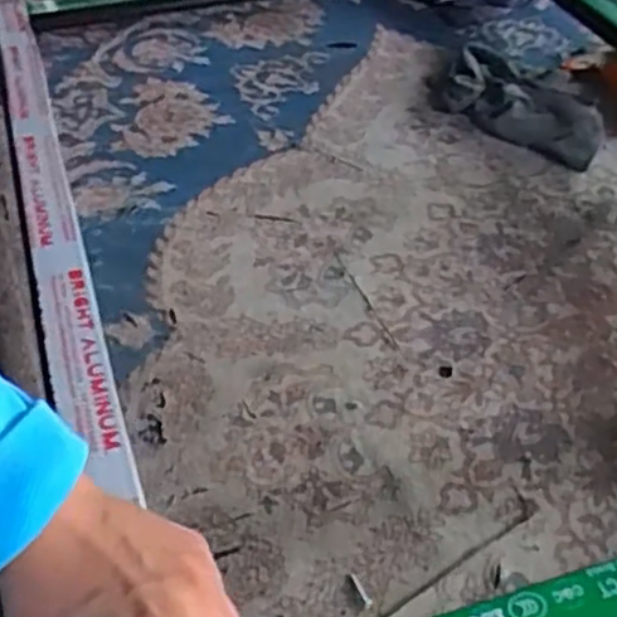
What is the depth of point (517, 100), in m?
0.949
